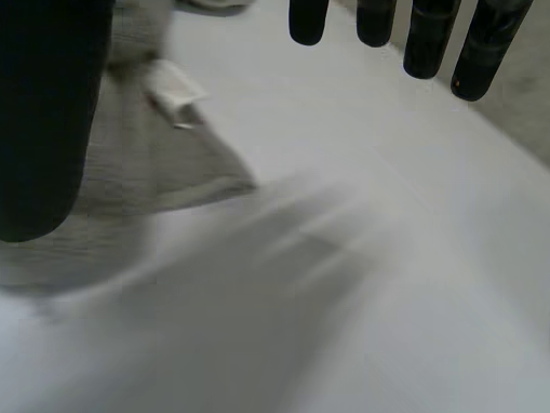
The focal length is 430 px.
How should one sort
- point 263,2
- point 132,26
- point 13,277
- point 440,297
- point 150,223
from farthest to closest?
1. point 263,2
2. point 132,26
3. point 440,297
4. point 150,223
5. point 13,277

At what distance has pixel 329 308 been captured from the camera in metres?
0.220

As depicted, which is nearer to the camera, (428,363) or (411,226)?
(428,363)

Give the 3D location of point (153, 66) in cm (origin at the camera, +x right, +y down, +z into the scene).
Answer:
(-8.5, -9.9, 30.1)

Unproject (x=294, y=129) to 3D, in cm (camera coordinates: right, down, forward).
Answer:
(1.5, -6.1, 33.2)

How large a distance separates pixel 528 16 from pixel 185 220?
0.596 meters

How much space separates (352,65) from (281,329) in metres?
0.395

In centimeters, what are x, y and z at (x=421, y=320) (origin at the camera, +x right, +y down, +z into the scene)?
(8.5, 6.6, 24.4)

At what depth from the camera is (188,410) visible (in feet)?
0.513

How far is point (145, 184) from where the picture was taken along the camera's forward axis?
0.223m

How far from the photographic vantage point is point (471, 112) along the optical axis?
619 millimetres

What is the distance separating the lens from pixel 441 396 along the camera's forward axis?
0.212 m

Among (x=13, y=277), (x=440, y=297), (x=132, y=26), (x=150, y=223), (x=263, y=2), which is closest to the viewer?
(x=13, y=277)

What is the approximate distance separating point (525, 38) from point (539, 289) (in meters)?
0.418

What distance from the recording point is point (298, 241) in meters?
0.245

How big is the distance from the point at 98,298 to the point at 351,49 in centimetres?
49.1

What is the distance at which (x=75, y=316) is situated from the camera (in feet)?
0.531

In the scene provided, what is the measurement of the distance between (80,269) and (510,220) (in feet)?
1.236

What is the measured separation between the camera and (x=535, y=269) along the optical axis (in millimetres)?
350

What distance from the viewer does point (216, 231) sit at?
0.730ft

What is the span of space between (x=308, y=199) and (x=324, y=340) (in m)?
0.099

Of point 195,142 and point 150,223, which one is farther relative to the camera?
point 195,142

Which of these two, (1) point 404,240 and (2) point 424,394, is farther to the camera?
(1) point 404,240
